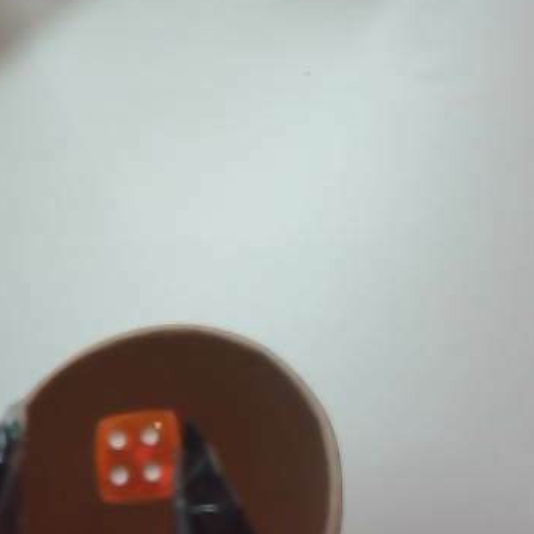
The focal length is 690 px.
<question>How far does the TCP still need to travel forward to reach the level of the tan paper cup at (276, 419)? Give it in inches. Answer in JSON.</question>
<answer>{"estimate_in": 1.8}</answer>
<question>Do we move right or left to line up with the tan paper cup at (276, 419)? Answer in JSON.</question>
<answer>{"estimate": "right"}</answer>
